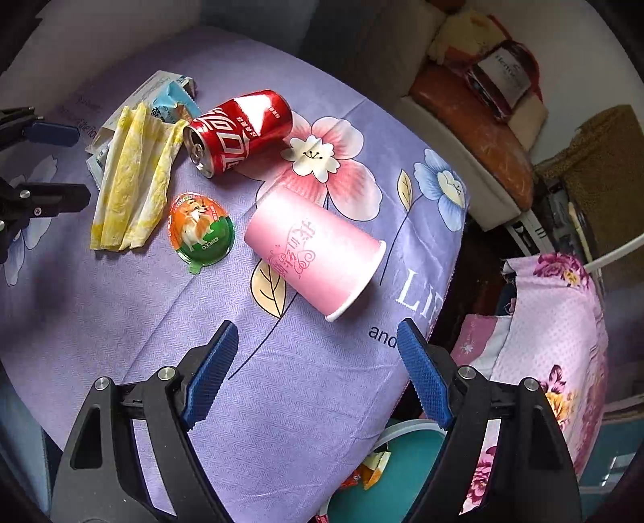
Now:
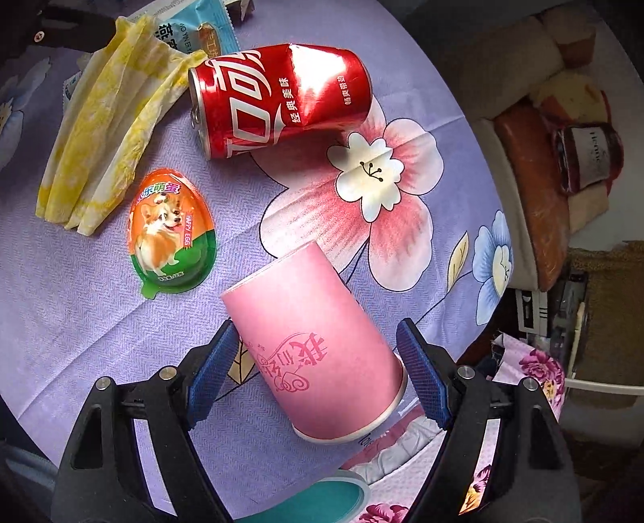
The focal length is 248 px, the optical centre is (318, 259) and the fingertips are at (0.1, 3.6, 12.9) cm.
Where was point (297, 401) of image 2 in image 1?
[315, 275]
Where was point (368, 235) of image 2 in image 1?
[326, 190]
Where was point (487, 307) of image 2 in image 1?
[452, 216]
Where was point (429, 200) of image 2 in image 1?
[362, 159]
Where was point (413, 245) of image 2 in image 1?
[363, 188]
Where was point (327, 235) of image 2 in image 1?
[300, 197]
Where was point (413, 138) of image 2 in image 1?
[333, 126]
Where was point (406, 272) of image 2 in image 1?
[366, 206]
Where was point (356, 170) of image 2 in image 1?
[302, 158]
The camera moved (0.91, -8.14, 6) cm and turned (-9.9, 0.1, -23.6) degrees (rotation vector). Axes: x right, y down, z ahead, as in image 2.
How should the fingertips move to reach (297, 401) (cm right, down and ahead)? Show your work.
In image 1: (315, 275)
Lens distortion: too large to triangulate
Estimated depth ~ 9.4 cm
Right of the camera ~ -0.9 cm
Down from the camera ~ 6.2 cm
From the fingertips = (right, down, depth) - fingertips = (-0.9, 6.2, 9.4) - (0.1, 3.6, 12.9) = (-1.0, 2.6, -3.5) cm
Would closing now pinch that exact spot? maybe
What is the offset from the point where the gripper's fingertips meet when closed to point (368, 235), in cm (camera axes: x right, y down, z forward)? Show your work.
In image 1: (326, 190)
Lens distortion: small
Without the rotation = (326, 190) rotated by (9.9, -0.1, 23.6) degrees = (364, 152)
Disparity in y = 152 - 235 = -83 px
Pixels from centre = 152 - 259 = -107 px
Depth = (focal length * move down - pixels from centre * move ahead) / disparity = (248 * (-8.14) - (-107) * 6) / (-83) = (-2018.72 - (-642)) / (-83) = -1376.72 / (-83) = 16.6 cm
Right of the camera = (x - centre x) * depth / focal length = (368 - 318) * 16.6 / 248 = 3.3 cm
Down from the camera = (y - centre y) * depth / focal length = (235 - 259) * 16.6 / 248 = -1.6 cm
From the fingertips = (right, down, depth) - fingertips = (3.3, -1.6, 16.6) - (0.1, 3.6, 12.9) = (3.2, -5.2, 3.7) cm
Would closing now pinch that exact spot? no
